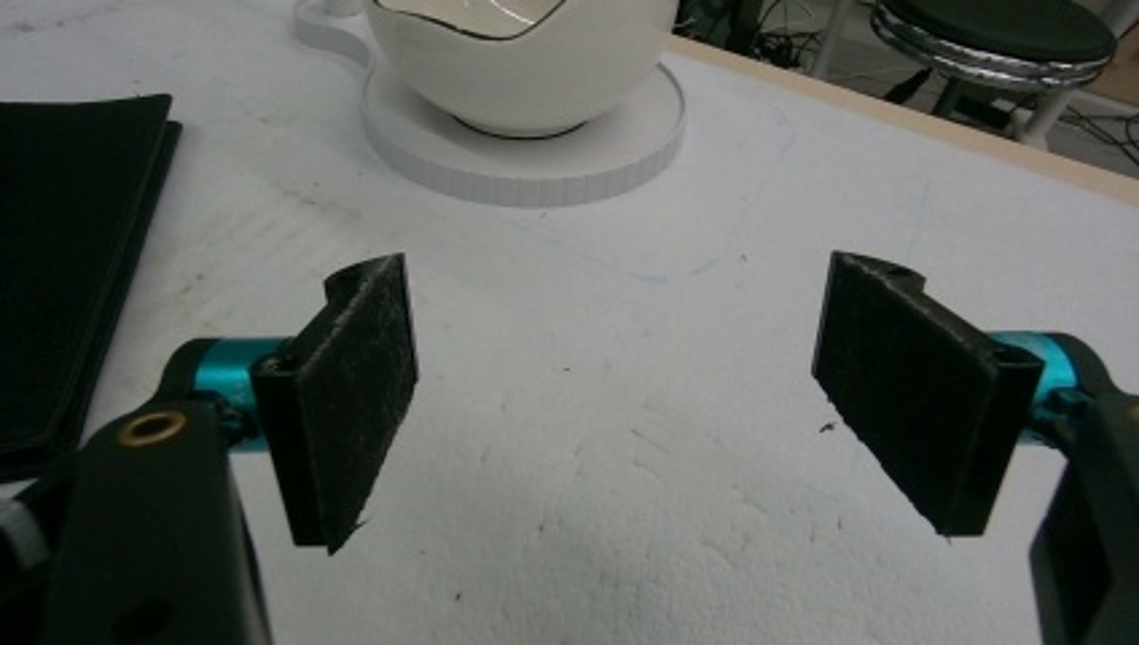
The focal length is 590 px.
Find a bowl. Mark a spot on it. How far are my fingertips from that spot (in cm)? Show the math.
Where the fingertips would meet: pixel (615, 356), depth ≈ 11.2 cm
Bowl: pixel (519, 52), depth ≈ 21.3 cm
Ahead = object depth − fingertip depth = 21.3 − 11.2 = 10.1 cm
Right of the fingertips ≈ -2.7 cm
Down from the fingertips ≈ -10.5 cm
Total distance = √(ahead² + right² + down²) = √(10.1² + (-2.7)² + (-10.5)²) = 14.8 cm
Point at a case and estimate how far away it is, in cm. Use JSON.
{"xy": [68, 243], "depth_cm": 20.7}
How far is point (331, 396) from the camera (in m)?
0.080
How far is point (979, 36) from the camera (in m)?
0.789
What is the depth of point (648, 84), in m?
0.318
